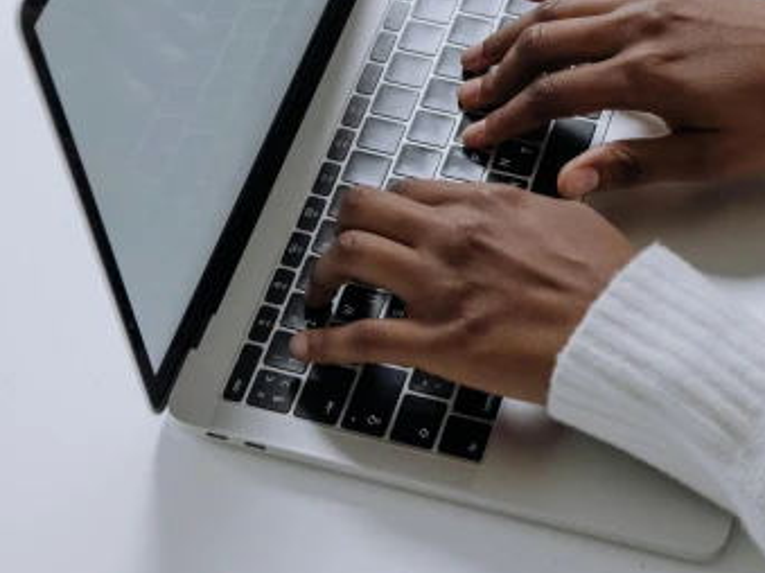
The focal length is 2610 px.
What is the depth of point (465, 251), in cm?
91.3
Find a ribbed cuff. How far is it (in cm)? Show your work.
Pixel: (673, 375)
Edges: (596, 303), (745, 443)
Size in the image = √((745 - 596)² + (443 - 303)²) = 204 px
Real size ≈ 6.8 cm
Distance = focal length · real size / size in the image = 2610 · 6.8 / 204 = 87.0 cm
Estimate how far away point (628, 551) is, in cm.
87.1
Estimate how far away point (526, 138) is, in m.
0.971
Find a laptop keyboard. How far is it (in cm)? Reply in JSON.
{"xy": [414, 147], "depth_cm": 97.2}
